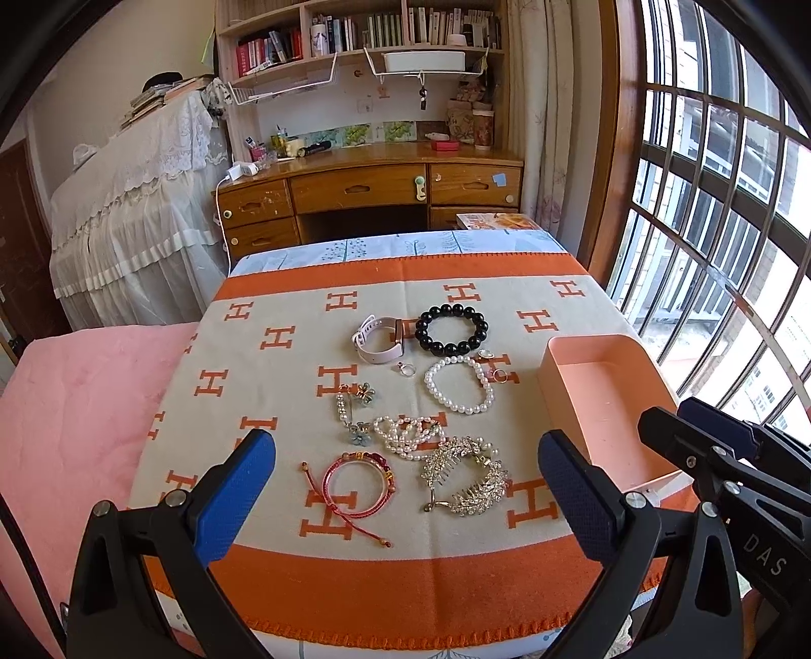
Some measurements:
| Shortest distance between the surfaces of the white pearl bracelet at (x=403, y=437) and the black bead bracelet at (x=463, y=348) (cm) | 8.5 |
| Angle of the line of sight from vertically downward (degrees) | 48 |
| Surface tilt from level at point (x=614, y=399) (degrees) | 1 |
